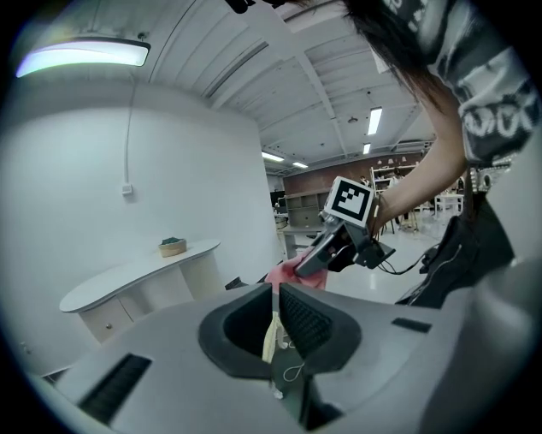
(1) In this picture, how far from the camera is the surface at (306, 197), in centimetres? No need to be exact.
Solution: 222
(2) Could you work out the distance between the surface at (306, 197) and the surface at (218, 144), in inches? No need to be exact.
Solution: 64
